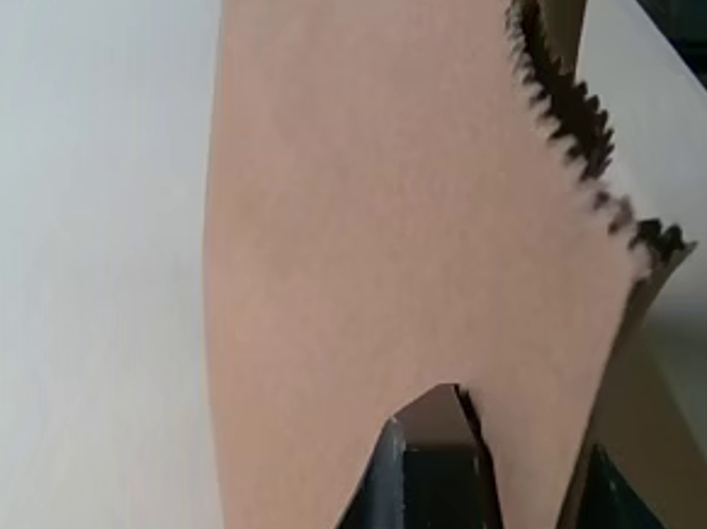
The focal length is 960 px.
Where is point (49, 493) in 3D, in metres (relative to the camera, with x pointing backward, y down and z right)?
(-0.243, 0.058, -0.077)

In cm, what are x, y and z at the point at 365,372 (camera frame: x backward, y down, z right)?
(-11.2, 1.3, 0.1)

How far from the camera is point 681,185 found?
33.1cm

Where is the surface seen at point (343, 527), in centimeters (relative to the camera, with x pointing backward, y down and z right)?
(-7.0, 1.9, -0.1)

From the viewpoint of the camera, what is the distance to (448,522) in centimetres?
6.7

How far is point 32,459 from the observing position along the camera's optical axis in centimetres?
25.3

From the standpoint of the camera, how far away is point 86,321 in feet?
0.968

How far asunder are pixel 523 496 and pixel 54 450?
21.0 centimetres

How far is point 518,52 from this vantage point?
0.249 feet

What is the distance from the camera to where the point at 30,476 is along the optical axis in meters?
0.248

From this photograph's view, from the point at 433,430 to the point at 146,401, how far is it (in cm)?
20.1

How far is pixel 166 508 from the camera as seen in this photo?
0.237 m

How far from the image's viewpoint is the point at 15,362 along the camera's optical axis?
283mm

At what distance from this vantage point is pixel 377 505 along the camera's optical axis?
7.0cm
